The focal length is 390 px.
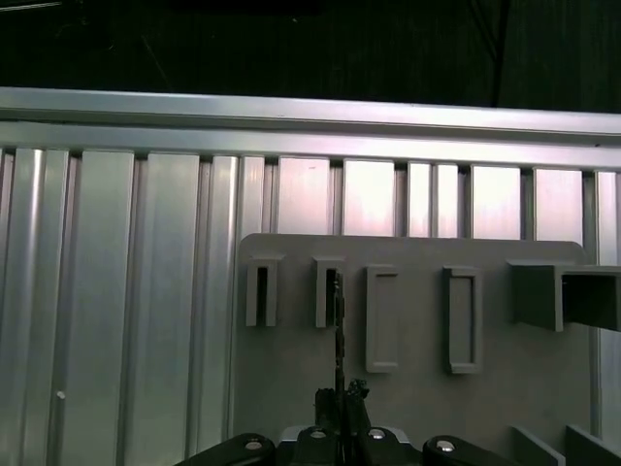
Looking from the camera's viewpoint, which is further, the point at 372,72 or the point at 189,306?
the point at 372,72

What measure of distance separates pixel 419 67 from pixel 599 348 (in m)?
0.967

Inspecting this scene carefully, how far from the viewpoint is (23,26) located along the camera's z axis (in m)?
1.002

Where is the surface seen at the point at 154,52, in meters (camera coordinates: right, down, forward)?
(-0.410, -0.492, 1.013)

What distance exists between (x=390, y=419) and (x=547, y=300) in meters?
0.107

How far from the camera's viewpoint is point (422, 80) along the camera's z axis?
3.379 feet

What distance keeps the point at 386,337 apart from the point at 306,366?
49 mm

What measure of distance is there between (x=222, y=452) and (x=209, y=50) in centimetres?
109.7

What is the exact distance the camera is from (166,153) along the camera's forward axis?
0.751 feet

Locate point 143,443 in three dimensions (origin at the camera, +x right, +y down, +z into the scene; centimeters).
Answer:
(-9.6, 11.8, 22.0)

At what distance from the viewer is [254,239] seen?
0.723ft

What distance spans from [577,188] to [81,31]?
1.207 m

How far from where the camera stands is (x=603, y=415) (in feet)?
0.746

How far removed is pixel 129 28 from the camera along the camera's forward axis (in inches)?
39.91

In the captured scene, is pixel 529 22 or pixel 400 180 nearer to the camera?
pixel 400 180

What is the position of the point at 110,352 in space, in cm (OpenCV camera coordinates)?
(-11.5, 6.6, 22.1)

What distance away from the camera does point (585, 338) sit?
0.226 meters

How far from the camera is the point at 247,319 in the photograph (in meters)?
0.201

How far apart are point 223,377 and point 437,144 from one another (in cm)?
18.9

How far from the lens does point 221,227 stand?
22.7 centimetres
